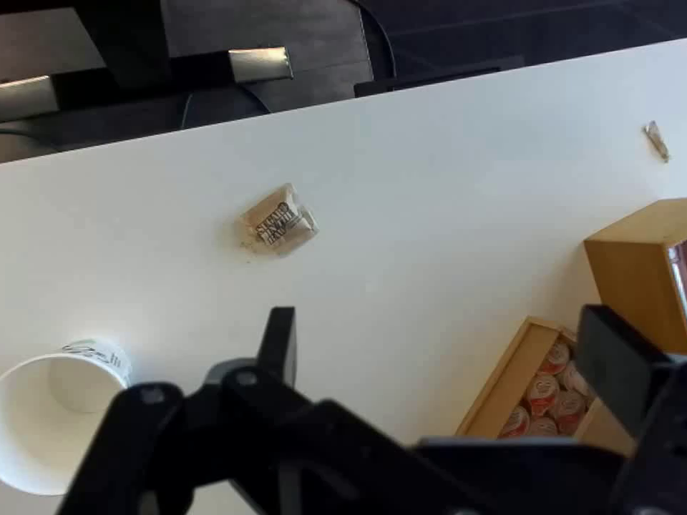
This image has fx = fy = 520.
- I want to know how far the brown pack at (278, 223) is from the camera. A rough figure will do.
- 45 cm.
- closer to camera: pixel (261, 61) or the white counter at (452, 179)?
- The white counter at (452, 179).
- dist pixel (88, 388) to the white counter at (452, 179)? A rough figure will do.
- 36 cm.
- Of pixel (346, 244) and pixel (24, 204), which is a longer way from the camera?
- Pixel (346, 244).
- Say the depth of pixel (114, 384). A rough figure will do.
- 42 cm.
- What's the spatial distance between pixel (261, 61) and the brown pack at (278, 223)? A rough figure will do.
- 87 cm.
